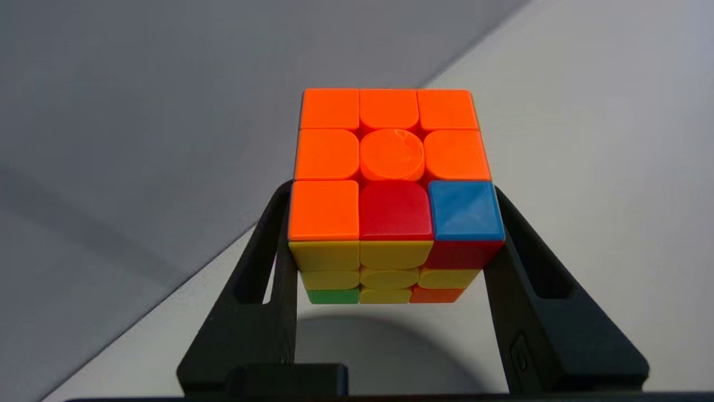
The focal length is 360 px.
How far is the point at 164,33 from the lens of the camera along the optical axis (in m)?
0.182

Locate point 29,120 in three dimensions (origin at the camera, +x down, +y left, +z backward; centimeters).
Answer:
(-4.0, 15.5, -16.6)

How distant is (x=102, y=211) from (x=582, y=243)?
0.338 meters

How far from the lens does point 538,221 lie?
11.54 inches

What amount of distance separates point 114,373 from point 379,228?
29.3cm

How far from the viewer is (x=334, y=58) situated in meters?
0.277

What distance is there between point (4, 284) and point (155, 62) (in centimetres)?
15.5

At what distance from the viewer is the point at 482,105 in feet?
1.190

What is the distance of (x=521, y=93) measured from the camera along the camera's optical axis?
364 millimetres

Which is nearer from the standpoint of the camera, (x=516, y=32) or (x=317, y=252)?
(x=317, y=252)

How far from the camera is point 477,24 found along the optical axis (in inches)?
15.47

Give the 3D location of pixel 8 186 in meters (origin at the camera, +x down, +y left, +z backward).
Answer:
(-0.009, 0.175, -0.177)

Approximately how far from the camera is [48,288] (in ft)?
0.736

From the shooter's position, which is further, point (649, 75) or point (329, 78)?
point (649, 75)

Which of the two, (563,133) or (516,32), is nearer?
(563,133)

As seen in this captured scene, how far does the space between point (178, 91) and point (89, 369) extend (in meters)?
0.236

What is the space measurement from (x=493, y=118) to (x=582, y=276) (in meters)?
0.167

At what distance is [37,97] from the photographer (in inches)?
6.41

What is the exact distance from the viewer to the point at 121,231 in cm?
23.6

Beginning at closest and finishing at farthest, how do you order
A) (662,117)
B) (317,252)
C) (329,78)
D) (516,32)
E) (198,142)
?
1. (317,252)
2. (198,142)
3. (329,78)
4. (662,117)
5. (516,32)

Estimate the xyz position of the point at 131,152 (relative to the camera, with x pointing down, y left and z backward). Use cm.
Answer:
(-3.1, 13.5, -20.8)

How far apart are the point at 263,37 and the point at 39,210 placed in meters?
0.158

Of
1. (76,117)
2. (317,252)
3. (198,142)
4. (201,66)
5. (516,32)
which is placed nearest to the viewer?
(317,252)
